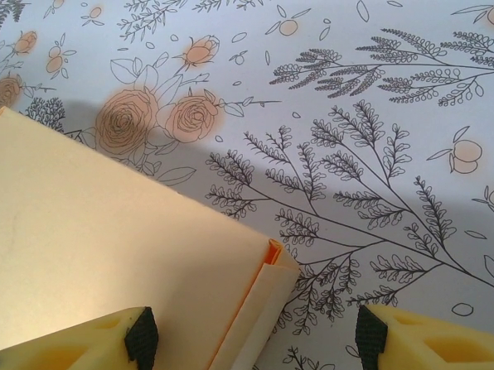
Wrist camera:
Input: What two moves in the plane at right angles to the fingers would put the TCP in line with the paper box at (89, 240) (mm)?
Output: 58 millimetres to the left and 11 millimetres up.
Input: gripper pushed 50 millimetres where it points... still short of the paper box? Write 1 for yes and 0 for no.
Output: 0
